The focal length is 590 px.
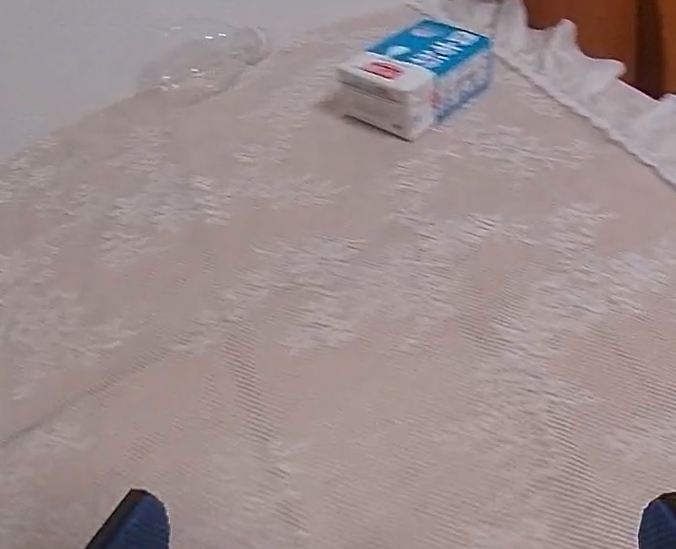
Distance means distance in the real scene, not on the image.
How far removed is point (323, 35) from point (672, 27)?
0.370 meters

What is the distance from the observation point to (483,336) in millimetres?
275

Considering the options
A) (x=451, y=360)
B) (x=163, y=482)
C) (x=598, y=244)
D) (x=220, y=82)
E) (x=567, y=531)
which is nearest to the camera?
(x=567, y=531)

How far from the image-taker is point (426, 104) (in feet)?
1.260

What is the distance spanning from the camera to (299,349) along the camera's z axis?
28.5 cm

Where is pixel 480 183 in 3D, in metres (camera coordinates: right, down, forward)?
(0.088, -0.058, 0.355)

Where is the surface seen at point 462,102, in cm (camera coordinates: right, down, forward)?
(9.0, -13.0, 41.8)

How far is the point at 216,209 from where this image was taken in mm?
367

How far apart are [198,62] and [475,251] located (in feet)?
1.043

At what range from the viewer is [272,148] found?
1.329 ft

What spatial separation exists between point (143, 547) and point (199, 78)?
0.455m

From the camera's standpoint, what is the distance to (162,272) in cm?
33.4

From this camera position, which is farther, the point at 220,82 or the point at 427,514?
the point at 220,82

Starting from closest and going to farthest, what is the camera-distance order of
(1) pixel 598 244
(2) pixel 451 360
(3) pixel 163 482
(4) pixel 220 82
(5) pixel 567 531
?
(5) pixel 567 531
(3) pixel 163 482
(2) pixel 451 360
(1) pixel 598 244
(4) pixel 220 82

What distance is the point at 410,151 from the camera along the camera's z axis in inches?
15.18

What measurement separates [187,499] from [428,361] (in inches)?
5.02

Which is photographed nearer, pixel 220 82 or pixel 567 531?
pixel 567 531

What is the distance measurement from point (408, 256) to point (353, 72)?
150 millimetres

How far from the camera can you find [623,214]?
32.1cm

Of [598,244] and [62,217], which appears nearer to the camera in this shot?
[598,244]

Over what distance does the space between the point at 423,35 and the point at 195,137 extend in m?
0.187

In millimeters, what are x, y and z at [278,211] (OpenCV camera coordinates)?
(-37, -39, 358)

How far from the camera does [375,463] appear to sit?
0.237m
